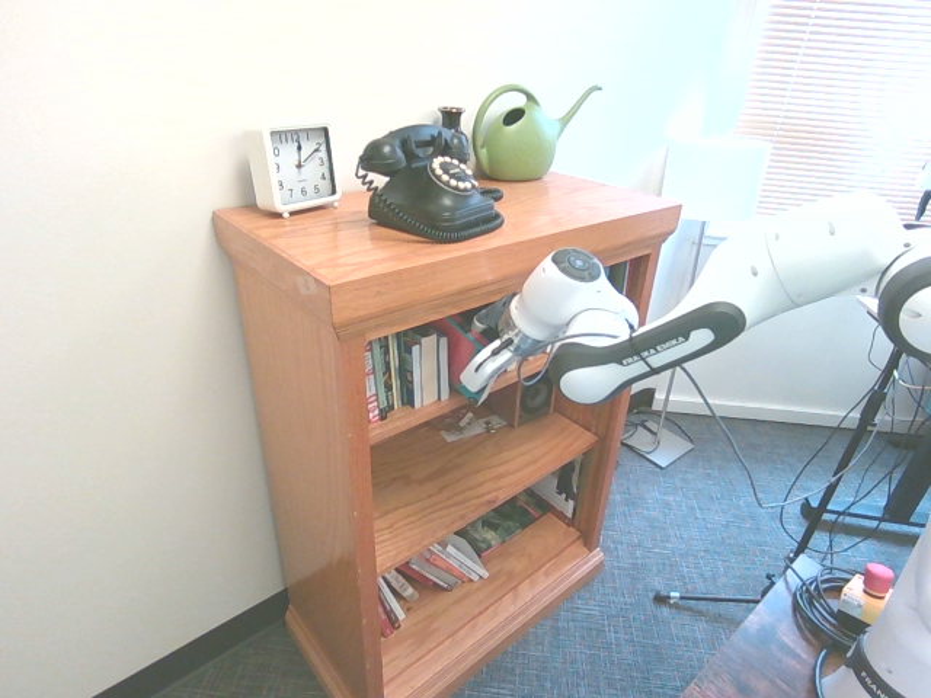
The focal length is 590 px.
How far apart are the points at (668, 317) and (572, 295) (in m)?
0.14
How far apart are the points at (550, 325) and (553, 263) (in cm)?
9.4
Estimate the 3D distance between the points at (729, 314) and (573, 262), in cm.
21.6
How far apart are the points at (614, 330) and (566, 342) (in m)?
0.07
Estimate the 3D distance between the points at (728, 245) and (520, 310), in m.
0.29
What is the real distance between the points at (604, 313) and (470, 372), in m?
0.22
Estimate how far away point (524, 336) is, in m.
0.87
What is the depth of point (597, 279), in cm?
79.0
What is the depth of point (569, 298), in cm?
79.7
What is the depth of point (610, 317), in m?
0.81
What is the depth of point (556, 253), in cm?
81.0
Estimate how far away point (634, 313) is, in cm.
83.9
